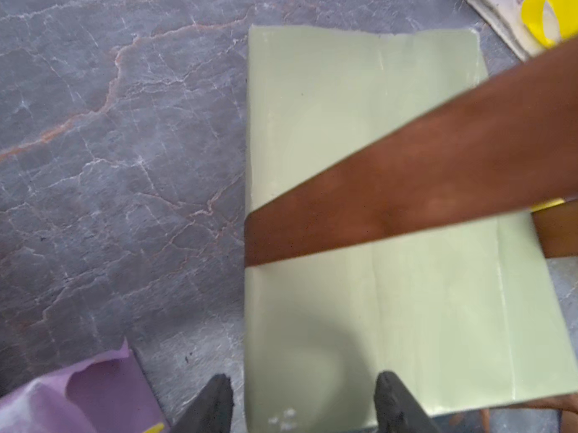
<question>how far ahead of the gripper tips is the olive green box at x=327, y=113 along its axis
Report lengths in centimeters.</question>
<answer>6 cm</answer>
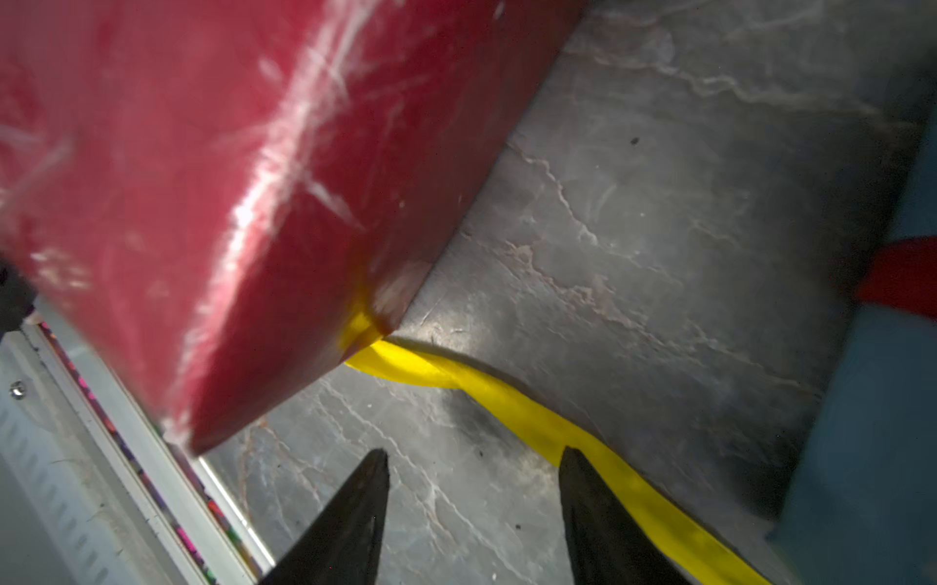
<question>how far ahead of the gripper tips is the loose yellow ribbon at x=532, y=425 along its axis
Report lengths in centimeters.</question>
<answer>2 cm</answer>
